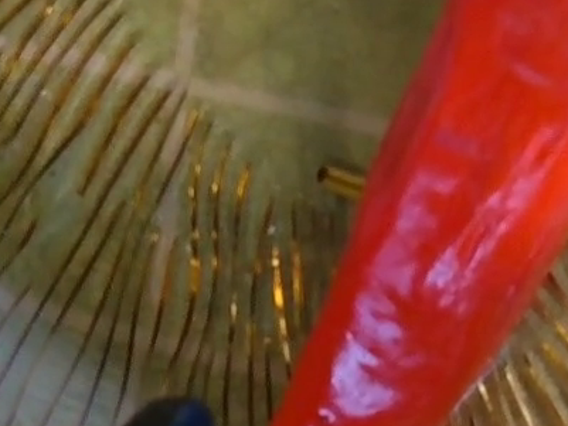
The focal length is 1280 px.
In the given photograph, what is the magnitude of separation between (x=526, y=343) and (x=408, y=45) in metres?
0.044

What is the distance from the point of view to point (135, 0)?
7.46 inches

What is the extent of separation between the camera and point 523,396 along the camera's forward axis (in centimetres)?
17.4

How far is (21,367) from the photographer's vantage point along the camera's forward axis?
197 millimetres

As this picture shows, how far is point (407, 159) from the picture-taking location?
14.3cm

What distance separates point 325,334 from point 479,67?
0.134ft

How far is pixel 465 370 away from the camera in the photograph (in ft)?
0.518

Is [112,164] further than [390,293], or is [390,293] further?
[112,164]

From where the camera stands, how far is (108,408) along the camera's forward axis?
19.6 cm

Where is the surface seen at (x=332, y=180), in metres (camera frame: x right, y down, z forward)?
(0.007, -0.005, 0.181)

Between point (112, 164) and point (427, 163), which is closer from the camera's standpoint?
point (427, 163)

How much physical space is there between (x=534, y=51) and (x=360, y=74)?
0.047 metres

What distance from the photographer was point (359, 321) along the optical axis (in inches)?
5.99

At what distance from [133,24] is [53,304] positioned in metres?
0.043

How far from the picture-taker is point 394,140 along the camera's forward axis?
147 millimetres

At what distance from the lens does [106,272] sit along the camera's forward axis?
0.651 feet

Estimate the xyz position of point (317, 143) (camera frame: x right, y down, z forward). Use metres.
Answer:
(0.005, -0.010, 0.181)

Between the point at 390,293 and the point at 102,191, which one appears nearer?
the point at 390,293

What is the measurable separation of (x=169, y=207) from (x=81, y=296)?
2.0 cm

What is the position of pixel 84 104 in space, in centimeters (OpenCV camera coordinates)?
(-2.9, -1.6, 19.5)

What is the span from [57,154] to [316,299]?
0.045m
